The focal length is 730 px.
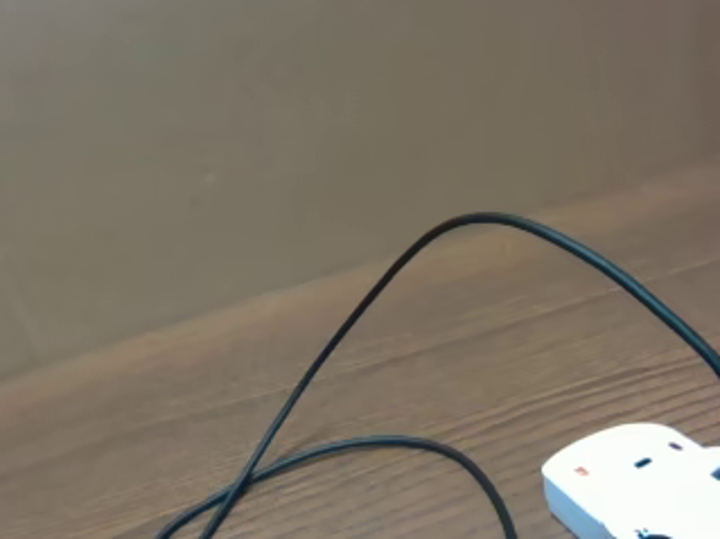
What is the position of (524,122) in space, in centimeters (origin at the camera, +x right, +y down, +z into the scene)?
(13.5, -12.2, 63.6)

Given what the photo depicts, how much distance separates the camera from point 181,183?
0.592 meters

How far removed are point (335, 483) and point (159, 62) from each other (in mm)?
353

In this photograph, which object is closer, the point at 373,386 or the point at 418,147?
the point at 373,386

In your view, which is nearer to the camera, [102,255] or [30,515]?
[30,515]

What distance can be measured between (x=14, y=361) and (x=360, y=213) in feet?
1.079

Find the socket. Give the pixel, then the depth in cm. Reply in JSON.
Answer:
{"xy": [687, 488], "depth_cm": 27.0}

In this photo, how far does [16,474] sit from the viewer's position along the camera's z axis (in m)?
0.464

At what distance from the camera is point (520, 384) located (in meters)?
0.435

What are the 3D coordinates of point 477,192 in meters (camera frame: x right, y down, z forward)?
(0.098, -0.065, 0.648)

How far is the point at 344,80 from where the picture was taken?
0.593 metres

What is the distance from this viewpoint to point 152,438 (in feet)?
1.536

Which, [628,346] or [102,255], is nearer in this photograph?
[628,346]

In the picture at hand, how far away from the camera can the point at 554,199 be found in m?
0.665

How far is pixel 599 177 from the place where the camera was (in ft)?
2.188

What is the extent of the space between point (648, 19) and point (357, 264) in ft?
1.007

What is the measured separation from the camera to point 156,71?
56.0 cm

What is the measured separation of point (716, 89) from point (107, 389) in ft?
1.848
